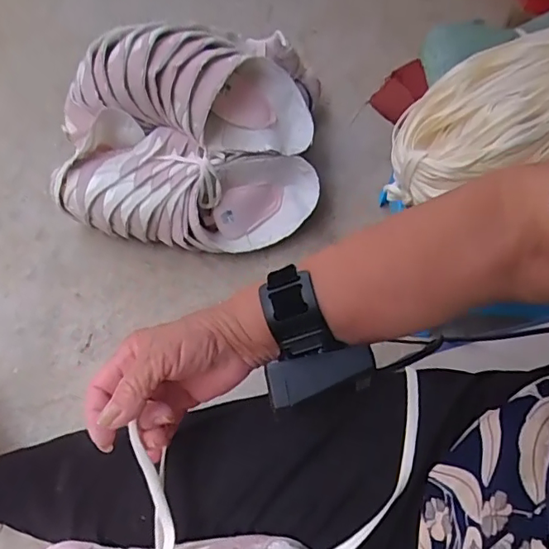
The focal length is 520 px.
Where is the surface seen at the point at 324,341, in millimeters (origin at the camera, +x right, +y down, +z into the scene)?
(33, 44, 349)

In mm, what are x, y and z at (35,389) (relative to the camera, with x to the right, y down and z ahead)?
(-370, 177, 807)

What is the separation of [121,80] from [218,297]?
0.385 m

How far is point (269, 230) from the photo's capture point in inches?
35.74

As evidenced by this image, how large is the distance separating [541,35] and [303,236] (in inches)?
17.99

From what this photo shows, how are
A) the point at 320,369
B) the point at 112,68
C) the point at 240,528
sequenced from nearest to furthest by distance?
the point at 320,369, the point at 240,528, the point at 112,68

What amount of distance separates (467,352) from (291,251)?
17.75 inches

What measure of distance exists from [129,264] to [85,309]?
0.107 meters

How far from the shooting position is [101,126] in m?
0.870

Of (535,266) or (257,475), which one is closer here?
(535,266)

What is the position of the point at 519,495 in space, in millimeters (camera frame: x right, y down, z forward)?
(134, 121, 286)

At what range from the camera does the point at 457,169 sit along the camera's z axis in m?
0.553

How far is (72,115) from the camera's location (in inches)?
34.97

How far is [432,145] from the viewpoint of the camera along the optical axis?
1.947ft

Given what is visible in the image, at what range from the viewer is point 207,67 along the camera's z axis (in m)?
0.798

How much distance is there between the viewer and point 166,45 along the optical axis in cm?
83.0

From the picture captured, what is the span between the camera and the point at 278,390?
1.070ft

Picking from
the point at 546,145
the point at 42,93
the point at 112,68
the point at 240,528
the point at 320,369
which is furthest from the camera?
the point at 42,93

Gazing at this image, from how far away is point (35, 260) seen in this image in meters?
0.938

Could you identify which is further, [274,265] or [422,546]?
[274,265]

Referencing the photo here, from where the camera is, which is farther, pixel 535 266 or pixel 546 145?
pixel 546 145

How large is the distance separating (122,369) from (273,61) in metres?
0.727

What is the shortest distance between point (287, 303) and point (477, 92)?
42.8cm
